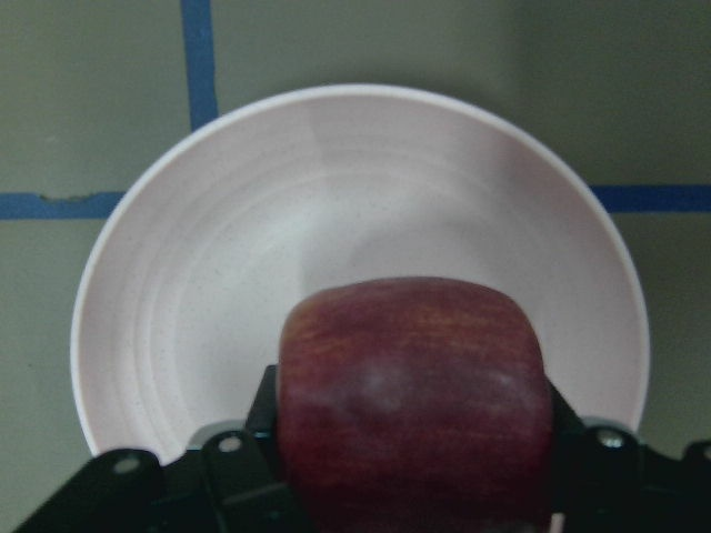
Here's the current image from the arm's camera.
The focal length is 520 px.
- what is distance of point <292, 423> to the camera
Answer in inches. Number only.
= 4.5
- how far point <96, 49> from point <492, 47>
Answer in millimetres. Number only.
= 135
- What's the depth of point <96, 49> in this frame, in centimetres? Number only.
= 17.7
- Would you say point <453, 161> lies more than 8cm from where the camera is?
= Yes.
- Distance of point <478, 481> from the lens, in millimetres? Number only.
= 109
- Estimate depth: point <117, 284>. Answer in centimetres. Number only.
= 17.6
